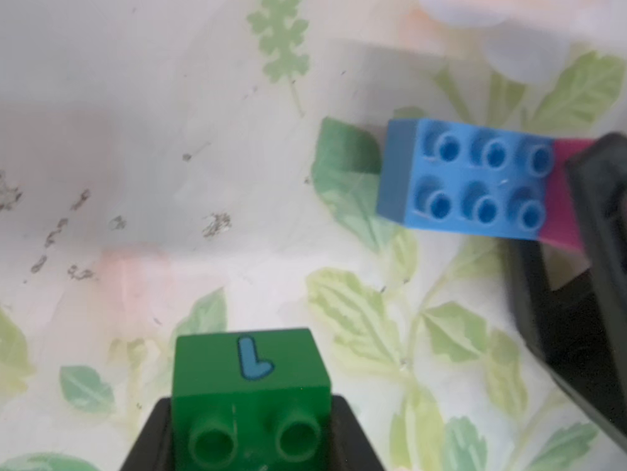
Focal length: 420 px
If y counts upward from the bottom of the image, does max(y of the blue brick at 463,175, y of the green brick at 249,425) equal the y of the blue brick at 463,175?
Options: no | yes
yes
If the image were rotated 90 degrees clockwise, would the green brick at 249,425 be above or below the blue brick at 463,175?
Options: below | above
above
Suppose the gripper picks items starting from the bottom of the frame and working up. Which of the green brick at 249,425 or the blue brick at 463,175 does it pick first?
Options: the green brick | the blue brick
the green brick
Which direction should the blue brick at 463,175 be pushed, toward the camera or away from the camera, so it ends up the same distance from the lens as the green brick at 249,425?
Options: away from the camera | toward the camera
toward the camera
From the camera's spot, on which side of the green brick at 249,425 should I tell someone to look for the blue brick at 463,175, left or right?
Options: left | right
right
